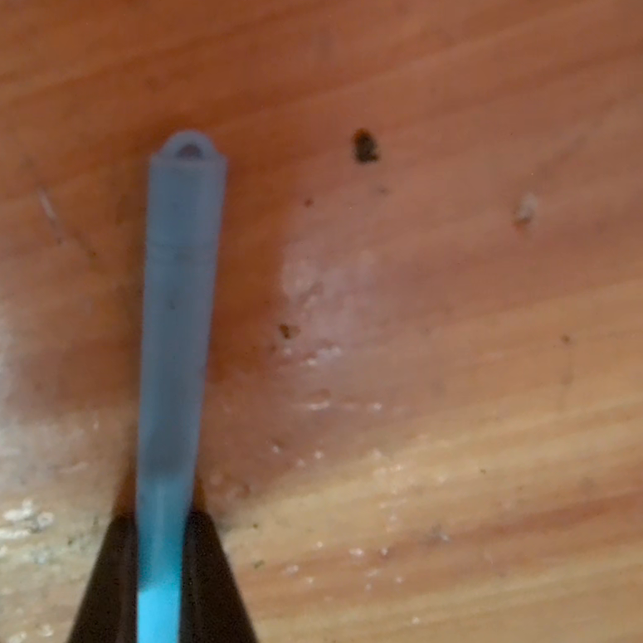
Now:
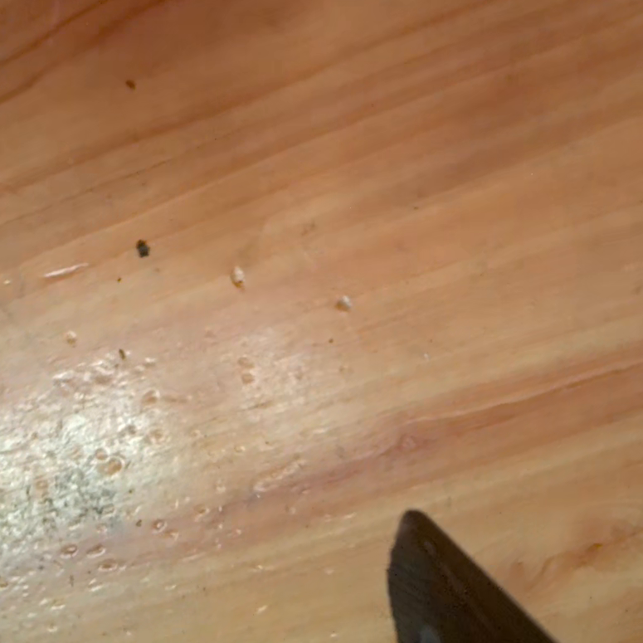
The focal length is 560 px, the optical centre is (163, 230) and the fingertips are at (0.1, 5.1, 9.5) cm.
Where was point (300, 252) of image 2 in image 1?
out of view
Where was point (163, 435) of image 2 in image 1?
[323, 454]
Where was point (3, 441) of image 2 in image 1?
[67, 455]
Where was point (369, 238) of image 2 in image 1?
out of view
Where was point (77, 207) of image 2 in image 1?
[255, 49]
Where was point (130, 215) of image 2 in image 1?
[359, 75]
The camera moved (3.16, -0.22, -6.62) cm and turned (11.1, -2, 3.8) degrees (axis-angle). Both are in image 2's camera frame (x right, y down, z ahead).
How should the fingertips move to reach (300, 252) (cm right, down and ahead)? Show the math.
In image 1: out of view, so can't triangulate
Depth by eye ≈ 13.6 cm
Right of the camera = (x - centre x) · depth / focal length = (300 - 163) · 13.6 / 560 = 3.3 cm
Down from the camera = (y - centre y) · depth / focal length = (252 - 230) · 13.6 / 560 = 0.5 cm
From the fingertips = (right, down, depth) - fingertips = (3.3, 0.5, 13.6) - (0.1, 5.1, 9.5) = (3.2, -4.6, 4.1) cm
Between the fingers? no
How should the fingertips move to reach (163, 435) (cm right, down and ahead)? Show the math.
In image 1: (323, 454)
Lens distortion: small
Without the rotation = (323, 454) rotated by (-11.1, 2, -3.8) degrees = (383, 582)
Disparity in x = 383 - 163 = 220 px
Pixels from centre = 383 - 163 = 220 px
Depth = (focal length · move right - pixels from centre · move ahead) / disparity = (560 · 3.16 - 220 · (-6.62)) / 220 = (1769.6 - (-1456.4)) / 220 = 3226 / 220 = 14.7 cm
Right of the camera ≈ 0.0 cm
Down from the camera ≈ 5.1 cm
From the fingertips = (right, down, depth) - fingertips = (0.0, 5.1, 14.7) - (0.1, 5.1, 9.5) = (-0.1, 0.0, 5.2) cm
Between the fingers? no
